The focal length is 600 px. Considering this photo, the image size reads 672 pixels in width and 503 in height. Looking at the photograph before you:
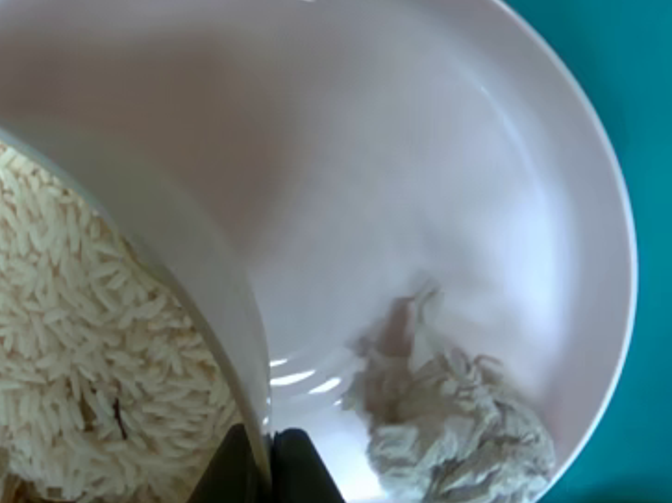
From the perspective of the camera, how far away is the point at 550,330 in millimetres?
158

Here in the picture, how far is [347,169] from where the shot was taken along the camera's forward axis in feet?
0.492

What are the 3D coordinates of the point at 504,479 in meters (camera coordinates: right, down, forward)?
(0.039, 0.053, 0.145)

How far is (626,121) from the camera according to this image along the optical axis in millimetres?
149

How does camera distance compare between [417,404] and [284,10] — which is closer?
[284,10]

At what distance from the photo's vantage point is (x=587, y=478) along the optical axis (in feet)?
0.623

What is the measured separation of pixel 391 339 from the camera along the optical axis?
16.6 centimetres

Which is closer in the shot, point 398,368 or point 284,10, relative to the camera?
point 284,10

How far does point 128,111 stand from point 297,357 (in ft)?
0.264

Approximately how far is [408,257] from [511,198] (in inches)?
1.15

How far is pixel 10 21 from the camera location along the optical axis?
126 mm

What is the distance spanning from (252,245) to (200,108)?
1.48 inches

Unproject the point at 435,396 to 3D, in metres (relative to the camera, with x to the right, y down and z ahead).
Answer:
(0.025, 0.037, 0.156)

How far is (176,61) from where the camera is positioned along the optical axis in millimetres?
140

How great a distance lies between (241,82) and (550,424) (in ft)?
0.376

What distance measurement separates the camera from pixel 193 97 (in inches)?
5.66

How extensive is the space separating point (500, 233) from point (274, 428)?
0.279 ft

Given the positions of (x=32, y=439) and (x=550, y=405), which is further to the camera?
(x=550, y=405)

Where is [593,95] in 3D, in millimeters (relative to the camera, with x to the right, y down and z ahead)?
(60, -37, 147)

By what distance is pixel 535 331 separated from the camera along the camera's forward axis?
0.522 ft

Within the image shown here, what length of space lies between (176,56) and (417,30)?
0.183ft
